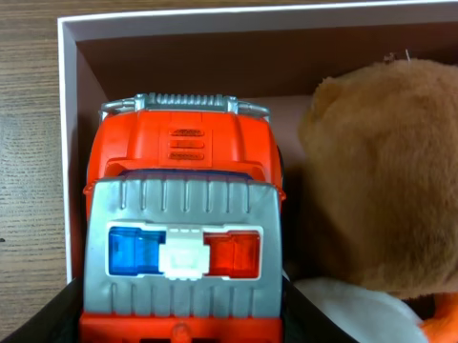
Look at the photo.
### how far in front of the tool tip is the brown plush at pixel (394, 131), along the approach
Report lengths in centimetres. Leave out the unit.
4

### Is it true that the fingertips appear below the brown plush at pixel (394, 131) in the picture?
yes

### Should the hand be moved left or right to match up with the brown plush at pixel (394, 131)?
right

